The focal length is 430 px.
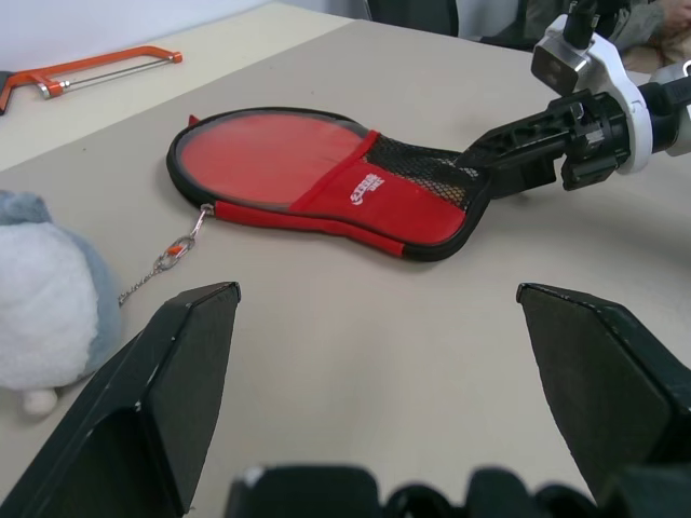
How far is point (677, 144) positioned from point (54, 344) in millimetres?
382

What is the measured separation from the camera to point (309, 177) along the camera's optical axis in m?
0.34

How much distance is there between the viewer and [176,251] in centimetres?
29.4

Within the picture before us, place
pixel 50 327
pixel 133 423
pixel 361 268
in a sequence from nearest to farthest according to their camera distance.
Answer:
pixel 133 423 < pixel 50 327 < pixel 361 268

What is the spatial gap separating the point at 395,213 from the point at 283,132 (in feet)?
0.51

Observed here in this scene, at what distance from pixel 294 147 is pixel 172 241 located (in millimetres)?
135

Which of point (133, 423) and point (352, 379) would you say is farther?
point (352, 379)

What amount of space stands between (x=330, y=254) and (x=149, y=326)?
0.24 m

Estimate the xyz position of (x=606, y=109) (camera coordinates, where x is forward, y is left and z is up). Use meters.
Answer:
(0.277, -0.172, 0.099)

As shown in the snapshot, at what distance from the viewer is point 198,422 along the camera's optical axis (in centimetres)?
7.4

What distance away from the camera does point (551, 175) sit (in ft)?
1.05

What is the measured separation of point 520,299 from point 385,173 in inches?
9.38

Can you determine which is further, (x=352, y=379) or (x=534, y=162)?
(x=534, y=162)

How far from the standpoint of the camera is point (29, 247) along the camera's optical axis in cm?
17.5

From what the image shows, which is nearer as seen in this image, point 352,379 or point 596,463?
point 596,463

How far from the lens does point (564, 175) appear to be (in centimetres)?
30.5

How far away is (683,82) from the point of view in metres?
0.27

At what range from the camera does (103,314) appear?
0.682ft

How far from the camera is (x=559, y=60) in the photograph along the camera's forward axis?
29.8cm

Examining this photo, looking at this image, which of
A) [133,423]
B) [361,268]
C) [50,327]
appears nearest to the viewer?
[133,423]

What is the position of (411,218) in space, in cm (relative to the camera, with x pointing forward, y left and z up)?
(29.7, -4.7, 2.9)

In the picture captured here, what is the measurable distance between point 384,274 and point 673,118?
21.4 centimetres

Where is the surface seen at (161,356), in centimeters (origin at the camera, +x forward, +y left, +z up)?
(6.4, 2.8, -1.5)
